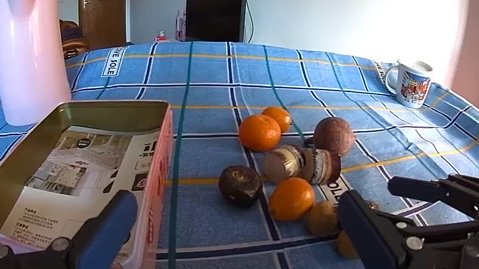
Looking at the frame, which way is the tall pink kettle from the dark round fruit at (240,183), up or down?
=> up
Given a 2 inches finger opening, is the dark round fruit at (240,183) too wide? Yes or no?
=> no
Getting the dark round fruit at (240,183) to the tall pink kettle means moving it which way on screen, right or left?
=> left
